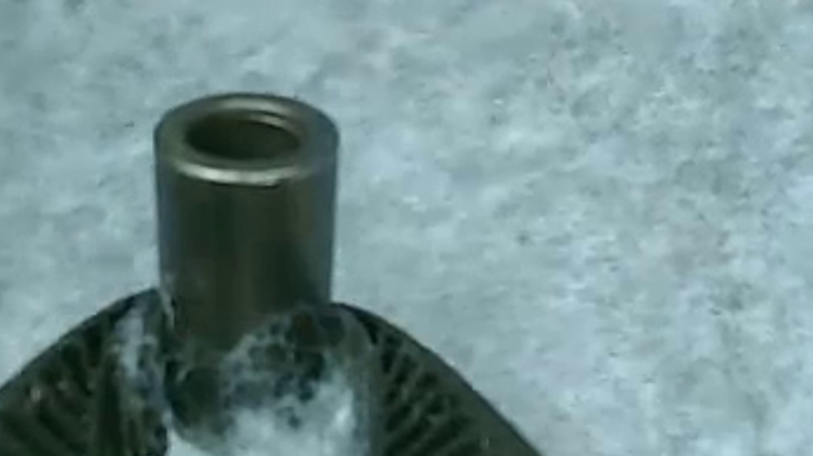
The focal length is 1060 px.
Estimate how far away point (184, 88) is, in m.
0.146
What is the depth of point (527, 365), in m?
0.147
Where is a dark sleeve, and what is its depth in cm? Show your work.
Location: (243, 193)
Opposite edges: (246, 95), (246, 325)
Size in the image = 325 - 95 = 230 px
Real size: about 2.3 cm
Depth = focal length * real size / size in the image = 1060 * 2.3 / 230 = 10.6 cm
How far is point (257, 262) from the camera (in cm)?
10.2
